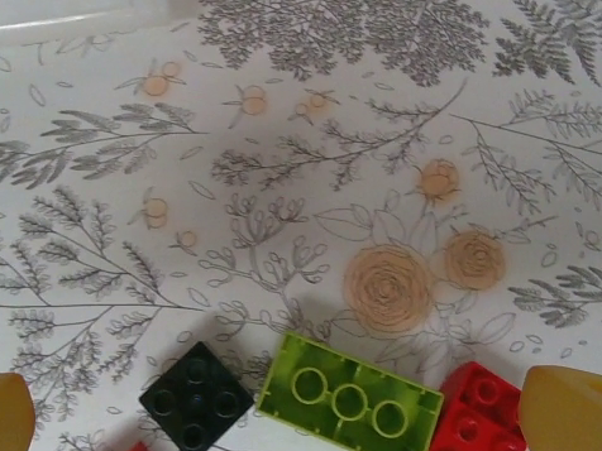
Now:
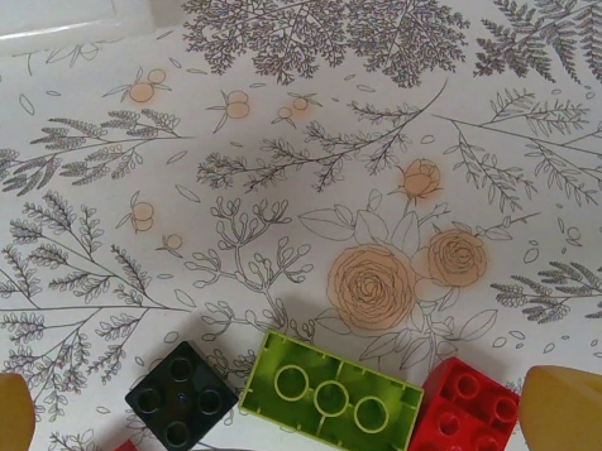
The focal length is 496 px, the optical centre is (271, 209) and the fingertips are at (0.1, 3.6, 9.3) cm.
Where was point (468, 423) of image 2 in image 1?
[487, 429]
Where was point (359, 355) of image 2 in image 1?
[375, 357]
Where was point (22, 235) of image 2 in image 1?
[31, 230]
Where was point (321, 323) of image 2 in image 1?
[337, 325]
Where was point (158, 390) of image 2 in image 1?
[173, 392]
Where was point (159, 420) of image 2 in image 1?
[175, 422]
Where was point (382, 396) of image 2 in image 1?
[401, 400]
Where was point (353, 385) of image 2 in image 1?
[372, 389]
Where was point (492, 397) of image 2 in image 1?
[511, 402]
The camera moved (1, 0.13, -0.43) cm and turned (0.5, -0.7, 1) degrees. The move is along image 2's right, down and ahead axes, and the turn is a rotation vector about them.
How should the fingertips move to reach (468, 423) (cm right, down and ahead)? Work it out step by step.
In image 1: (487, 429)
Lens distortion: small
With the camera's turn undone = (487, 429) rotated by (-0.5, 0.7, -1) degrees = (499, 432)
Parallax in x = 499 - 468 = 31 px
Pixels from centre = 499 - 271 = 228 px
Depth = (focal length * move right - pixels from centre * move ahead) / parallax = (496 * 1 - 228 * (-0.43)) / 31 = (496 - (-98.04)) / 31 = 594.04 / 31 = 19.2 cm
Right of the camera = (x - centre x) * depth / focal length = (468 - 271) * 19.2 / 496 = 7.6 cm
Down from the camera = (y - centre y) * depth / focal length = (423 - 209) * 19.2 / 496 = 8.3 cm
Offset = (right, down, depth) - fingertips = (7.6, 8.3, 19.2) - (0.1, 3.6, 9.3) = (7.5, 4.7, 9.9) cm
Is that point where the fingertips would close? no
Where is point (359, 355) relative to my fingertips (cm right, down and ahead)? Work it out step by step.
In image 1: (375, 357)
Lens distortion: small
With the camera's turn undone = (375, 357) rotated by (-0.5, 0.7, -1) degrees = (384, 360)
Parallax in x = 384 - 359 = 25 px
Pixels from centre = 384 - 271 = 113 px
Depth = (focal length * move right - pixels from centre * move ahead) / parallax = (496 * 1 - 113 * (-0.43)) / 25 = (496 - (-48.59)) / 25 = 544.59 / 25 = 21.8 cm
Right of the camera = (x - centre x) * depth / focal length = (359 - 271) * 21.8 / 496 = 3.9 cm
Down from the camera = (y - centre y) * depth / focal length = (355 - 209) * 21.8 / 496 = 6.4 cm
Offset = (right, down, depth) - fingertips = (3.9, 6.4, 21.8) - (0.1, 3.6, 9.3) = (3.8, 2.8, 12.5) cm
Is that point where the fingertips would close? no
